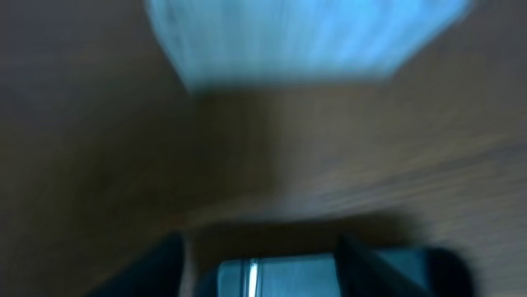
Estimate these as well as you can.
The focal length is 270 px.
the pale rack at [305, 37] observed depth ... 7.8 inches
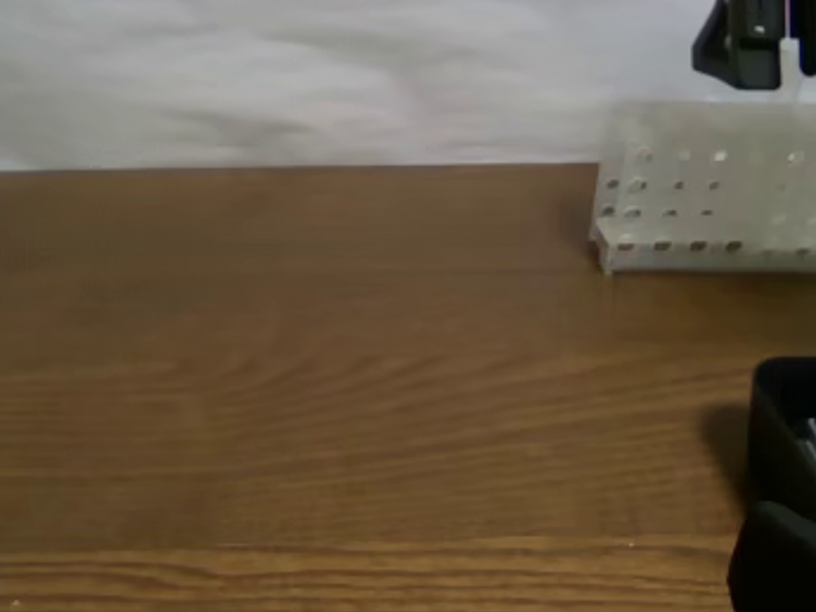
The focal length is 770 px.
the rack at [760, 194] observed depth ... 17.8 inches
